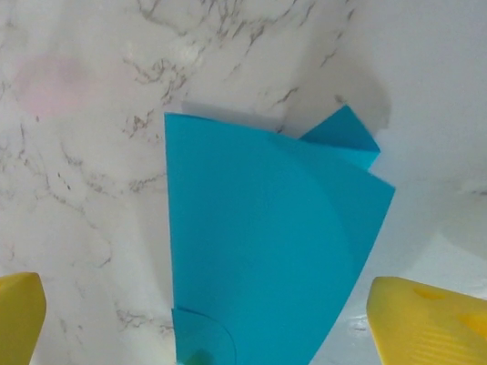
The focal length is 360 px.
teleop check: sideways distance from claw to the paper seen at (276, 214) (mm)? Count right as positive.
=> 25
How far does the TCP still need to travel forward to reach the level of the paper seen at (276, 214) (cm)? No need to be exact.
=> 4
